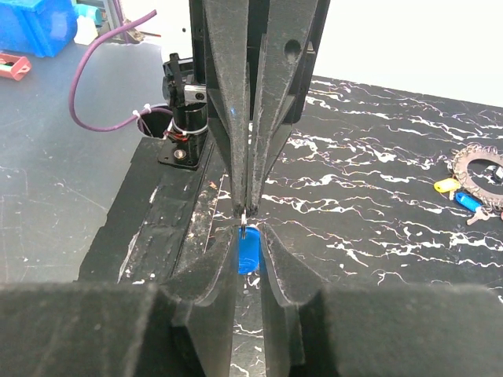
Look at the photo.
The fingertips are 0.271 meters off the work surface.
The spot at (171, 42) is 0.172 meters above the work surface.
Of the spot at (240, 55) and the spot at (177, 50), the spot at (240, 55) is higher.
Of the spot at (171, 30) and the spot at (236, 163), the spot at (171, 30) is lower.
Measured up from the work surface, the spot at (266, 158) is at 0.296 meters.
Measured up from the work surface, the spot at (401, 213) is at 0.000 meters.
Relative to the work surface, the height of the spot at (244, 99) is 0.313 meters.
